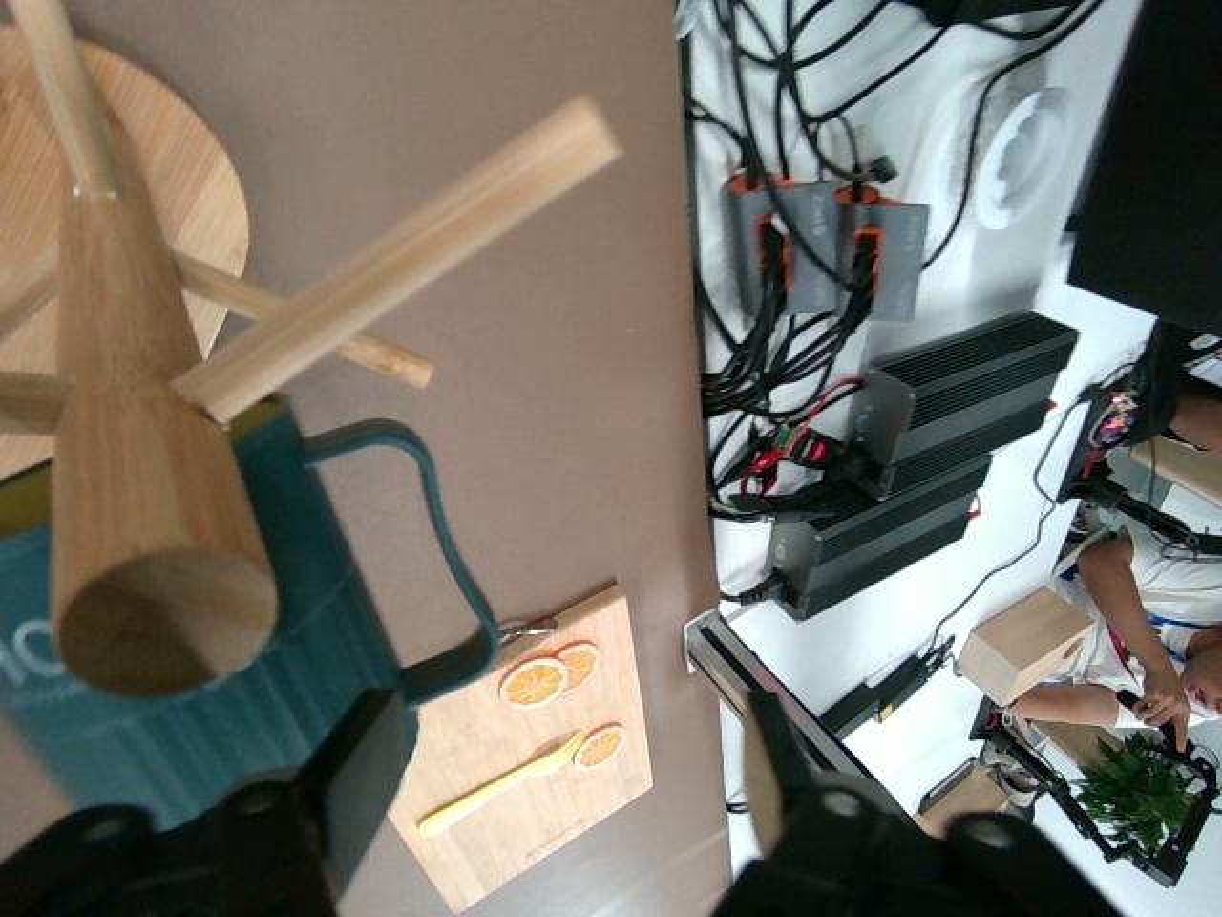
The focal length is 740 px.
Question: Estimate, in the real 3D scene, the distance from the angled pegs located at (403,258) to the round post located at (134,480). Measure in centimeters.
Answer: 4.6 cm

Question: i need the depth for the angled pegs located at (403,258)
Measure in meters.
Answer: 0.106 m

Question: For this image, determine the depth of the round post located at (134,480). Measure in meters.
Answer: 0.093 m

